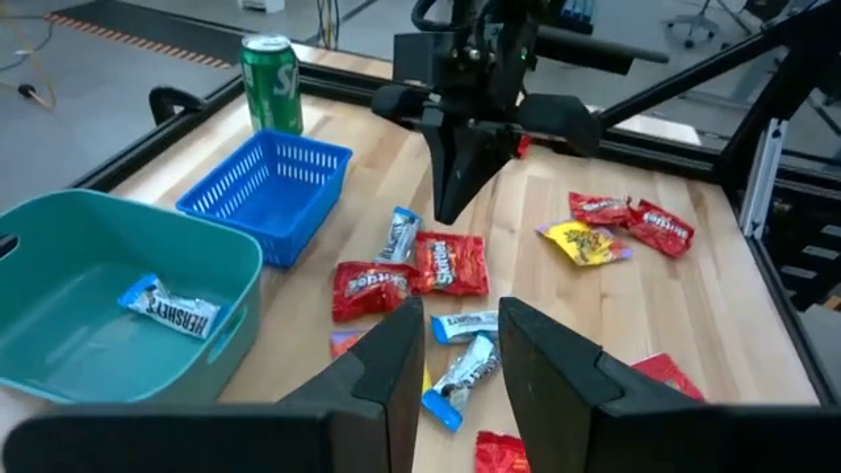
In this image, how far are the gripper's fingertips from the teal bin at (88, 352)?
About 35.1 centimeters straight-line.
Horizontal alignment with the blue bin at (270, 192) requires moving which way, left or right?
Pretty sure it's left.
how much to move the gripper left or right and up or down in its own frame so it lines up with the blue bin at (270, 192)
It's 18.6 centimeters left and 5.7 centimeters down.
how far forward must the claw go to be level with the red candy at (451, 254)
Around 30.2 centimeters forward.
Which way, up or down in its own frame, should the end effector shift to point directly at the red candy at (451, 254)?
Move down.
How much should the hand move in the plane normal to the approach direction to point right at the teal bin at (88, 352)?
Move 27.0 centimeters left and 13.7 centimeters down.
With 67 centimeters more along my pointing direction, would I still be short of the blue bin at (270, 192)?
no
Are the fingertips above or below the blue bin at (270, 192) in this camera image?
The fingertips appear below the blue bin at (270, 192) in the camera image.
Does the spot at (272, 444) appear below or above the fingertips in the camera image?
The spot at (272, 444) appears below the fingertips in the camera image.
